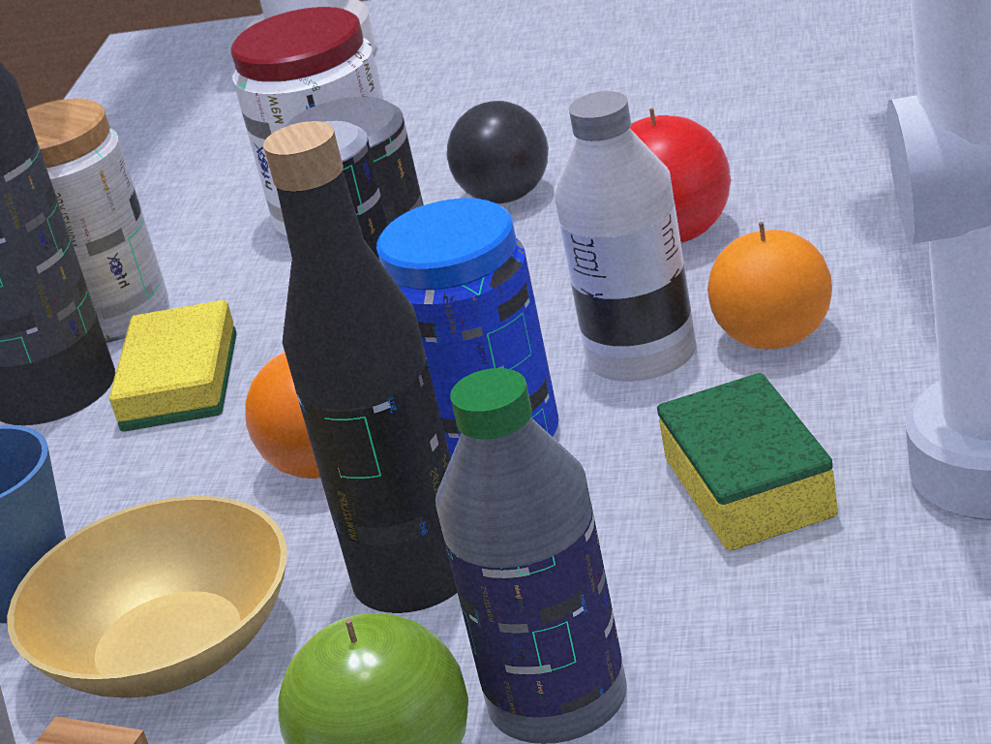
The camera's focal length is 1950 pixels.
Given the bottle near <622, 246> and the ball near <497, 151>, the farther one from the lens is the ball.
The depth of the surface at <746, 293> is 1.001 m.
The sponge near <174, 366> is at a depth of 1.089 m.
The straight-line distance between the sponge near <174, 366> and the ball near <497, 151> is 0.247 m.
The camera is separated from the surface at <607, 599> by 0.802 m.
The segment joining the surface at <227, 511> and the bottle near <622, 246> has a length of 0.239 m.
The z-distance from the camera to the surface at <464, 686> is 0.792 m.
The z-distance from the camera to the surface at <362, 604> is 0.916 m.
